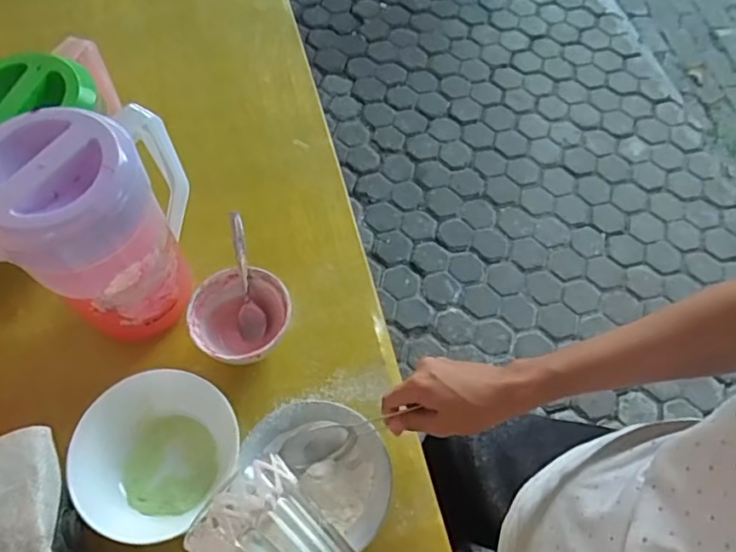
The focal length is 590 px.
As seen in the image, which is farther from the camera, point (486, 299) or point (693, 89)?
point (693, 89)

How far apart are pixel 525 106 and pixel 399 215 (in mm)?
558

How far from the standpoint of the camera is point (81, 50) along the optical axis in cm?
64.4

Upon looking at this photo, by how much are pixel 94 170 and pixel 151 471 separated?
28.1 cm

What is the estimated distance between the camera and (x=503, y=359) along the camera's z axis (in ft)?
4.608

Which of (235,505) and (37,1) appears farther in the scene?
(37,1)

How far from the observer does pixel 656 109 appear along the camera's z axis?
5.828 feet

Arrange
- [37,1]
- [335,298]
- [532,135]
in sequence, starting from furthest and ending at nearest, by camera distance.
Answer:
[532,135] → [37,1] → [335,298]

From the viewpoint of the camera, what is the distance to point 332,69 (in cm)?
182.8

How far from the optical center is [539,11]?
1983 millimetres

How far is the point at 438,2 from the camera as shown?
196.9 centimetres

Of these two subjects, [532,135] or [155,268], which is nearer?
[155,268]

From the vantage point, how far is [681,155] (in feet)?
5.607

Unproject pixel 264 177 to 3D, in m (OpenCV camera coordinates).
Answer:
(-0.127, -0.121, 0.728)

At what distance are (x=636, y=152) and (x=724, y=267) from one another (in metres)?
0.411

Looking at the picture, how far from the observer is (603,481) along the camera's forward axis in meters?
0.410

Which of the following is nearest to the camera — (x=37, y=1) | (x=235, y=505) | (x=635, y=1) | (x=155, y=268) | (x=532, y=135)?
(x=235, y=505)

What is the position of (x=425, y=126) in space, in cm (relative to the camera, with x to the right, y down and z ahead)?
(16.9, -44.0, 174.4)

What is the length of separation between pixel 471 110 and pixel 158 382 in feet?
4.730

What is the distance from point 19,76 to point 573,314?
4.187 feet

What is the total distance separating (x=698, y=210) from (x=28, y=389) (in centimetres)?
163.9

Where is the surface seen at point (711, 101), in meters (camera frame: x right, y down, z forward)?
(1.196, -0.606, 2.062)

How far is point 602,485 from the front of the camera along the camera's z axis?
1.340 ft
